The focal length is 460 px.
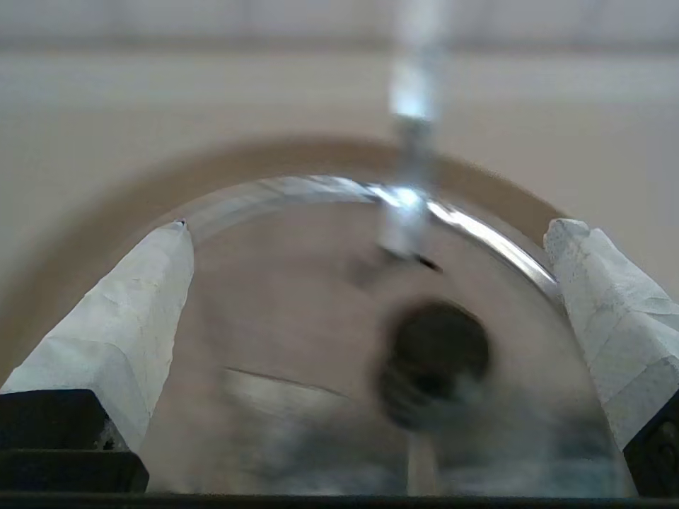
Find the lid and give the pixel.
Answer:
[288,310]

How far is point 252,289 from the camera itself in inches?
8.80

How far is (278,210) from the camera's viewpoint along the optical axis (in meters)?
0.252

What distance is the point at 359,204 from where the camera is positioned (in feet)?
0.846

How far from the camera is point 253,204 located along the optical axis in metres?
0.250

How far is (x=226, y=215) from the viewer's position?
0.245 m

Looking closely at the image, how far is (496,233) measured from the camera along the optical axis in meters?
0.252

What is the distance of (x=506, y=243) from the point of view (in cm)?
24.9

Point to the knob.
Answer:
[435, 360]
